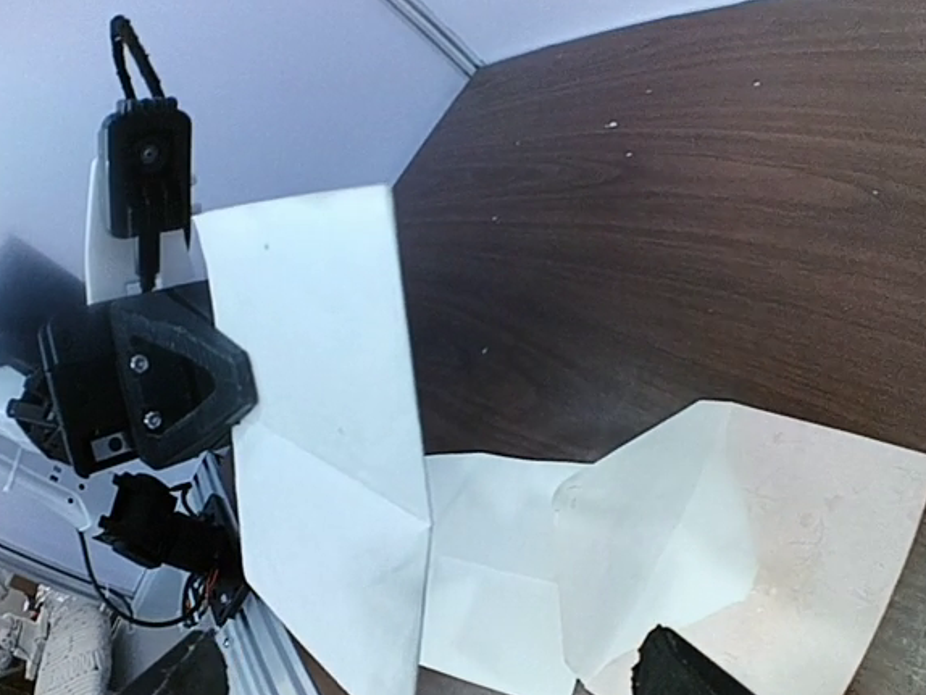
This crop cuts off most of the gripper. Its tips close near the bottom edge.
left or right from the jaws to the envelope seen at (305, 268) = left
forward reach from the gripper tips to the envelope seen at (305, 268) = 0.045 m
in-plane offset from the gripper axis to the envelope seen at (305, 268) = left 0.025 m, up 0.064 m
